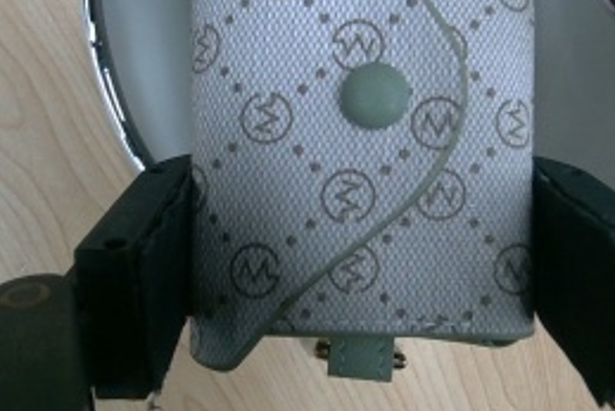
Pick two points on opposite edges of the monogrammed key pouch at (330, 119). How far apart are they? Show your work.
Real size ≈ 5.4 cm
Opposite edges: (193, 119), (530, 119)
Size in pixels = 530 - 193 = 337 px
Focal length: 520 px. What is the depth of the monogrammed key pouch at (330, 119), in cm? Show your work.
Depth = focal length * real size / size in pixels = 520 * 5.4 / 337 = 8.3 cm
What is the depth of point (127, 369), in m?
0.069
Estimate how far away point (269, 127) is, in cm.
8.0
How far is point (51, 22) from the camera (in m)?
0.163
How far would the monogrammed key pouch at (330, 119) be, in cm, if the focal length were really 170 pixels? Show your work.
Depth = focal length * real size / size in pixels = 170 * 5.4 / 337 = 2.7 cm
